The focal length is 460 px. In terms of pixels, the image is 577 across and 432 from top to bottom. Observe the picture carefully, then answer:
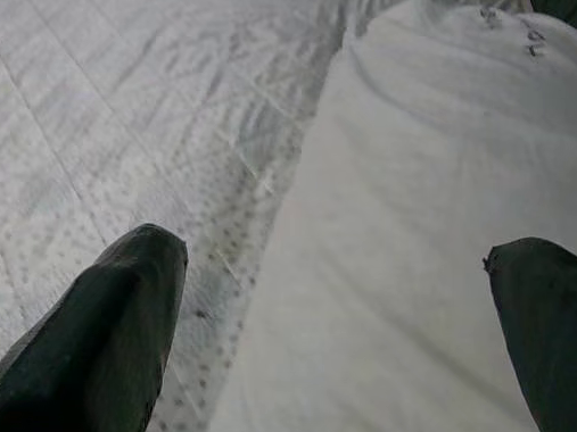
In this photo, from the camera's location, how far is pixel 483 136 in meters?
0.35

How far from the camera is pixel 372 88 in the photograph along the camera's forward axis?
1.431ft

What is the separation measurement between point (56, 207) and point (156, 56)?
1.130 ft

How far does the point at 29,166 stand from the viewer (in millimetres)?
616

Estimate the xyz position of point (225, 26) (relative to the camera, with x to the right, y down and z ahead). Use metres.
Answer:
(-0.112, -0.339, 0.848)

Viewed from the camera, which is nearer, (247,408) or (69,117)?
(247,408)

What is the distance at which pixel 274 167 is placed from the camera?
1.963 feet

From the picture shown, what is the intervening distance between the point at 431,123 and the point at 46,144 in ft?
1.71

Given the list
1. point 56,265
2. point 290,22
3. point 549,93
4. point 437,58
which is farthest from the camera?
point 290,22

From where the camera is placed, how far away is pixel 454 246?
289mm

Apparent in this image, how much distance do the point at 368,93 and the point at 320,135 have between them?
0.06m

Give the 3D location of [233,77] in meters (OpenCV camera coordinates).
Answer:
(-0.085, -0.215, 0.737)

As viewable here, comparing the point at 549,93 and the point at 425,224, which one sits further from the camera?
the point at 549,93

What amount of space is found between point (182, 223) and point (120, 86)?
0.32 meters

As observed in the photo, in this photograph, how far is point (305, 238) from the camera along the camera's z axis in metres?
0.34

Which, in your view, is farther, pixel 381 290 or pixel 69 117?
pixel 69 117

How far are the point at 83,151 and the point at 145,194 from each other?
0.426ft

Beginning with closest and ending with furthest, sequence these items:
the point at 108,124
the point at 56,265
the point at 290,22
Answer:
the point at 56,265 < the point at 108,124 < the point at 290,22

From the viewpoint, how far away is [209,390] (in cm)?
40.8

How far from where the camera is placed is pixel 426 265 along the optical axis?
0.933 feet

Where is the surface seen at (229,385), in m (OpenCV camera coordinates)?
(-0.041, 0.118, 0.320)

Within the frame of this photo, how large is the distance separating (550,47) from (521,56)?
0.04 m

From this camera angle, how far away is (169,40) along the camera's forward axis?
0.82 m
